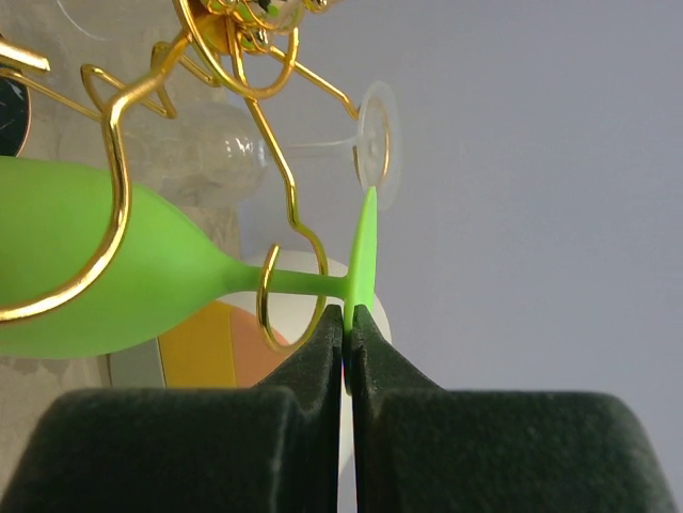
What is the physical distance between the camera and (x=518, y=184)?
0.462 metres

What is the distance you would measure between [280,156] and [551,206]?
1.282ft

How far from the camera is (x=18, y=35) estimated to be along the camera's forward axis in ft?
1.086

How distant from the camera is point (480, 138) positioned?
0.465 meters

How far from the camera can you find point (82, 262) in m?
0.135

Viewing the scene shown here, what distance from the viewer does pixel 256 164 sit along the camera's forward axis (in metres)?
0.265

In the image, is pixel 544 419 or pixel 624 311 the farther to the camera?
pixel 624 311

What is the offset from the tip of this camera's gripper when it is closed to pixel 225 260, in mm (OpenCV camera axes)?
(-46, -17, 11)

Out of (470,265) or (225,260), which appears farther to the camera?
(470,265)

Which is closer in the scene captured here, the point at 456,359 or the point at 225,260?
the point at 225,260

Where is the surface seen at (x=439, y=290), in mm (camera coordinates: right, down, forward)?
(114, 35, 527)

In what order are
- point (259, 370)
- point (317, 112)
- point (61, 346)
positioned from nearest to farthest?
point (61, 346) < point (259, 370) < point (317, 112)

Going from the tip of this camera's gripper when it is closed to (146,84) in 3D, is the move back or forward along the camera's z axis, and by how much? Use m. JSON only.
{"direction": "back", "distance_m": 0.054}

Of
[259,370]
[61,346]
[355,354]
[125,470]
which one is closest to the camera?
[125,470]

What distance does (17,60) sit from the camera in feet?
0.235

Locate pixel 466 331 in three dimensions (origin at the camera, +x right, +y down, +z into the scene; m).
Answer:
(0.149, 0.087, 0.527)

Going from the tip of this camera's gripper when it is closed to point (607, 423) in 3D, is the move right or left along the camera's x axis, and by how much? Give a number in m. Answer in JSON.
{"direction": "right", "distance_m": 0.021}

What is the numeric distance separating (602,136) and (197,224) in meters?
0.466

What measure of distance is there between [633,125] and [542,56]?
0.113m

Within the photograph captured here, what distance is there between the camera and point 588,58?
0.410m

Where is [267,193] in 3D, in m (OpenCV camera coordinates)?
(-0.114, -0.095, 0.586)

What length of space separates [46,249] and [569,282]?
481 millimetres

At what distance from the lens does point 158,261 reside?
145 mm

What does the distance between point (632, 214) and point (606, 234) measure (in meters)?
0.031

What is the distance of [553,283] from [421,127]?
23.4 cm

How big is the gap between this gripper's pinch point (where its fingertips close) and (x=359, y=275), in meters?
0.016

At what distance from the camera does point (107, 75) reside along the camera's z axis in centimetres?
21.6
